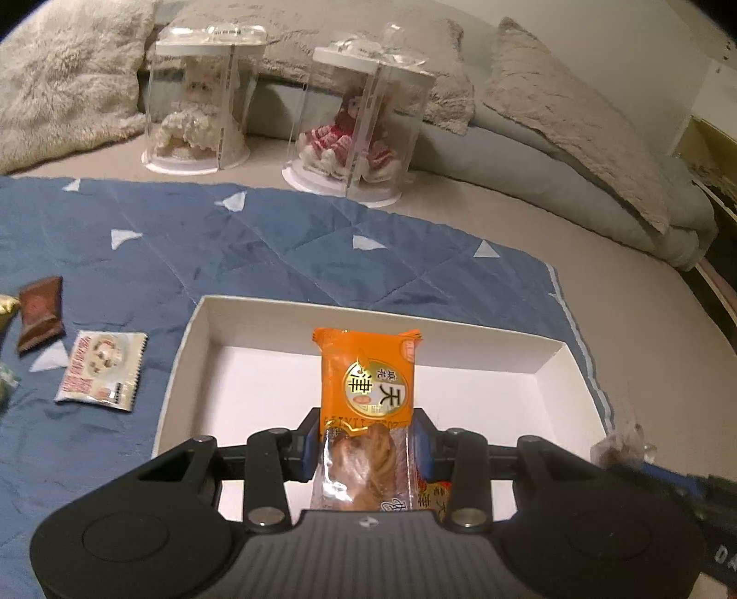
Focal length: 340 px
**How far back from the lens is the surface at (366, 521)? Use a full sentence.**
The camera sees the surface at (366, 521) at a depth of 6.0 cm.

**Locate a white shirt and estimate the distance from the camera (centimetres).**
This image doesn't seem to have a white shirt in it.

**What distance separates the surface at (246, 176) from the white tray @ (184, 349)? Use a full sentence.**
The real-world distance between the surface at (246, 176) and the white tray @ (184, 349) is approximately 39.6 cm.

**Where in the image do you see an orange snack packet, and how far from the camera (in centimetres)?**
(365, 391), 13.5 cm

